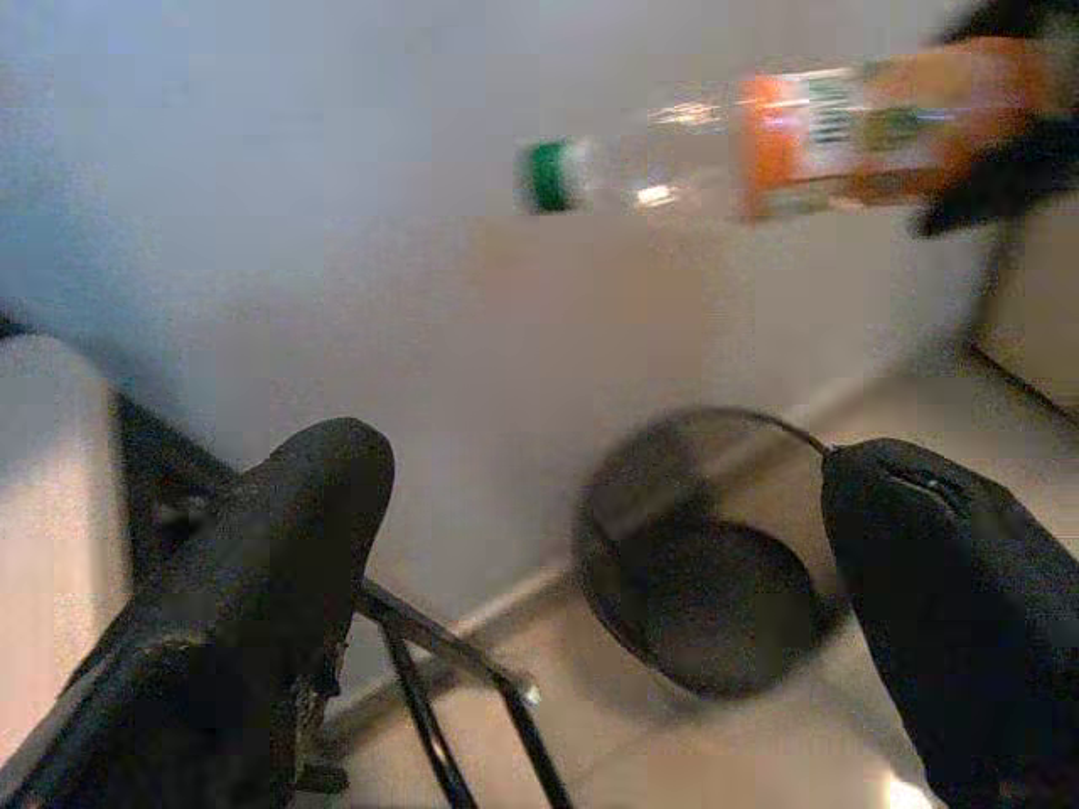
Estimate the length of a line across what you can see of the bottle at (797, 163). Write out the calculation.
True size ≈ 4.7 cm
Edge pixels: (782, 75), (806, 213)
Apparent size = √((806 − 782)² + (213 − 75)²) = 140 px
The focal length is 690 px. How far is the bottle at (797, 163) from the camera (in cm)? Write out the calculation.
Depth = focal length × true size ÷ apparent size = 690 × 4.7 ÷ 140 = 23.2 cm
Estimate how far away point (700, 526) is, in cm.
87.5
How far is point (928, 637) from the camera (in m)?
0.075
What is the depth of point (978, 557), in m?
0.067
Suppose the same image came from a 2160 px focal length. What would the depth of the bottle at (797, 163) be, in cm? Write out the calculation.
Depth = focal length × true size ÷ apparent size = 2160 × 4.7 ÷ 140 = 72.5 cm
